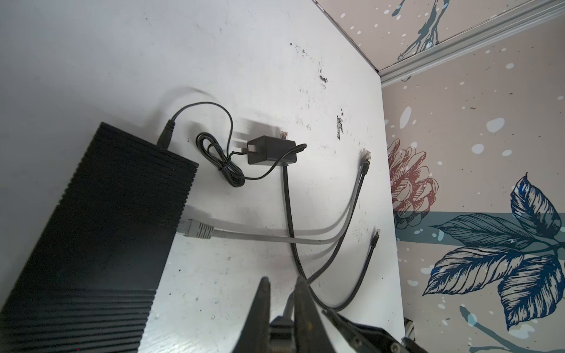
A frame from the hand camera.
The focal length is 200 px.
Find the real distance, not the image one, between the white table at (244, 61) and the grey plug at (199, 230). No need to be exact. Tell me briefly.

Just about 193 millimetres.

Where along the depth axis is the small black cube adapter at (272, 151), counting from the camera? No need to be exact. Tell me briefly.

Close to 215 millimetres.

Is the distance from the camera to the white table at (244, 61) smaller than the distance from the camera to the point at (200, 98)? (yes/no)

No.

